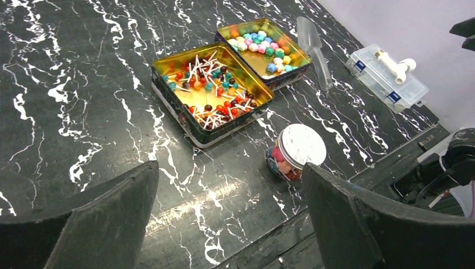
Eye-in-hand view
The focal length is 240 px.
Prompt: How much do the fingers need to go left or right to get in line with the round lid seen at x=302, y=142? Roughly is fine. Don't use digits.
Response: twelve centimetres to the right

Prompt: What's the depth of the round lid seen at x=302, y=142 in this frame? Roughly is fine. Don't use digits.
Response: forty centimetres

